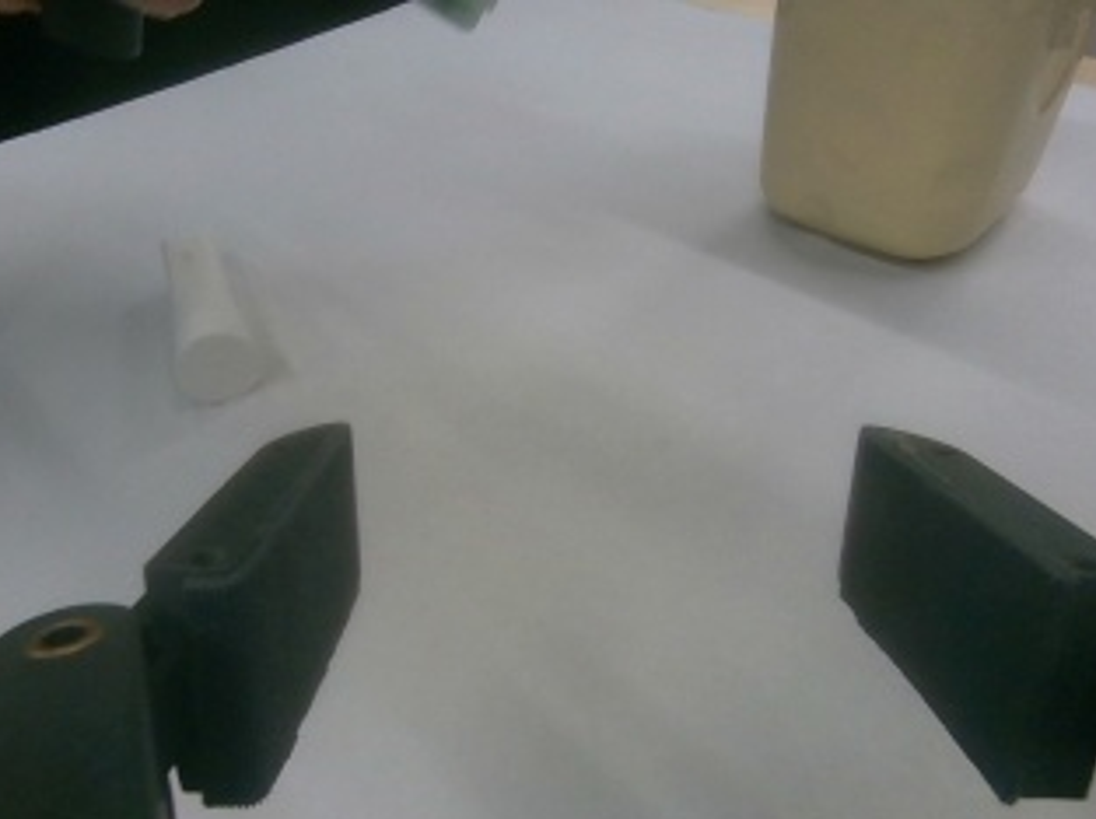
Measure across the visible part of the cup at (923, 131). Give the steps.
Physical size ≈ 9.6 cm
Endpoints: (765, 131), (1052, 131)
Size in pixels = 1052 − 765 = 287 px
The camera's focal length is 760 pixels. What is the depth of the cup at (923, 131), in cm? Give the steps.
Distance = focal length × physical size ÷ size in pixels = 760 × 9.6 ÷ 287 = 25.4 cm
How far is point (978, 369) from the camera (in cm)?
23.7
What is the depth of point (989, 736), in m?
0.075
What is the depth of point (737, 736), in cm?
16.5
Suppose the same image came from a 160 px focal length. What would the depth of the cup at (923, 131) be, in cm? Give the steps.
Distance = focal length × physical size ÷ size in pixels = 160 × 9.6 ÷ 287 = 5.4 cm
